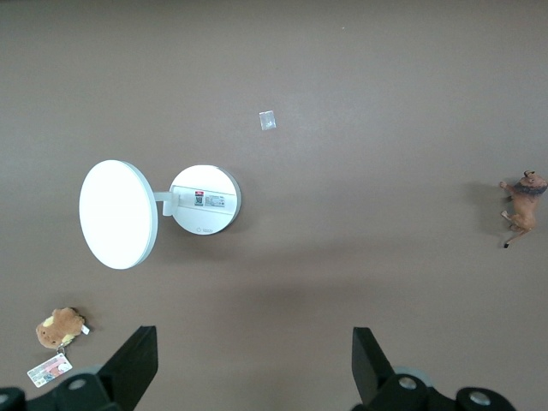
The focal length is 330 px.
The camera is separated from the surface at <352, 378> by 598mm.
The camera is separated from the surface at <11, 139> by 600mm.
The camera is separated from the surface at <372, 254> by 574mm.
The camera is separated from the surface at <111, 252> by 359mm.
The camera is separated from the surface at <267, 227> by 583mm.
